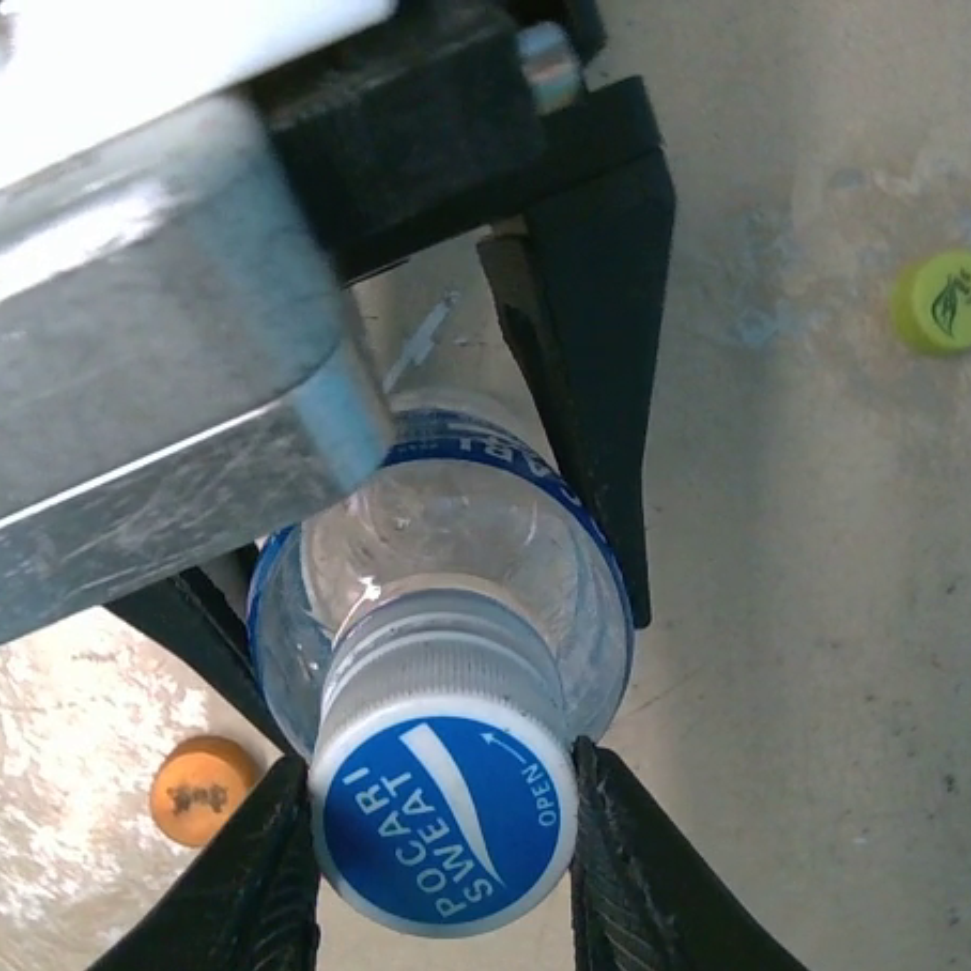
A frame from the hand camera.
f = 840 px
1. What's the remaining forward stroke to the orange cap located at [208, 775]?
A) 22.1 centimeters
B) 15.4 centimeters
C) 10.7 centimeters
C) 10.7 centimeters
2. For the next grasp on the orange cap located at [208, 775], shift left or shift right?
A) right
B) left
B) left
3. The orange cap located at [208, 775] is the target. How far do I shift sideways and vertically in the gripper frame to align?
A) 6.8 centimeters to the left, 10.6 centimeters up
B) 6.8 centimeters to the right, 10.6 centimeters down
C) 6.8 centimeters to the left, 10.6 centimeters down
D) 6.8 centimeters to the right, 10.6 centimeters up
C) 6.8 centimeters to the left, 10.6 centimeters down
